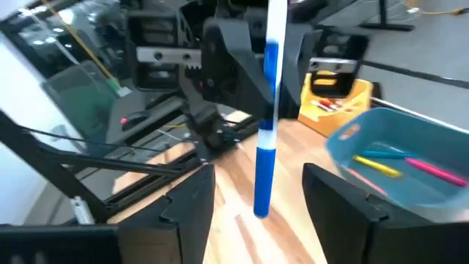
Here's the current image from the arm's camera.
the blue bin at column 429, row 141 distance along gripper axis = 26.9 centimeters
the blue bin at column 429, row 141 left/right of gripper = right
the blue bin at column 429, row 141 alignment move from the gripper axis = right 30.8 centimeters, then down 9.7 centimeters
